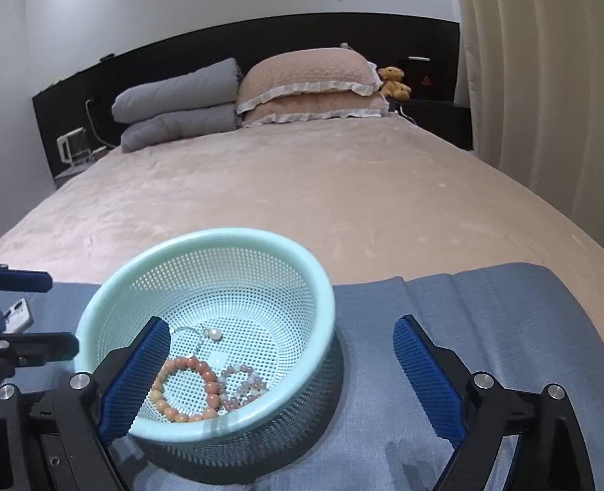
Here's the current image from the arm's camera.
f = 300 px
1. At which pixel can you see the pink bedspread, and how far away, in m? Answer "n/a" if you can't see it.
(278, 187), 0.578 meters
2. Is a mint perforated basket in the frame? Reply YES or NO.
YES
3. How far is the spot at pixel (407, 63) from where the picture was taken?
1.423 meters
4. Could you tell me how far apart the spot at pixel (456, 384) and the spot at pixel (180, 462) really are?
0.205 meters
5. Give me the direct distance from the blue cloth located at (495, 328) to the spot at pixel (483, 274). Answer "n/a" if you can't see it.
0.080 meters
